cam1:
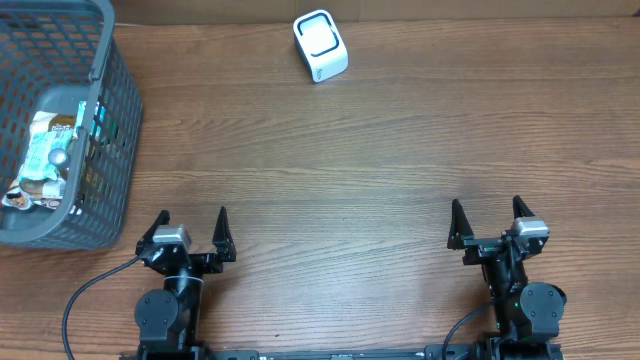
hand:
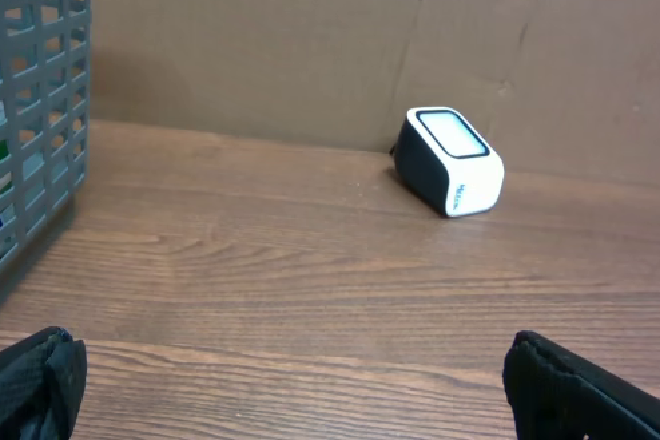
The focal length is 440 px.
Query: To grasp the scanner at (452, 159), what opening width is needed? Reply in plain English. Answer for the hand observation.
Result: That'd be about 10.2 cm.
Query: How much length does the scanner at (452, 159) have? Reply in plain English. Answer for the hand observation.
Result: Maybe 14.6 cm.
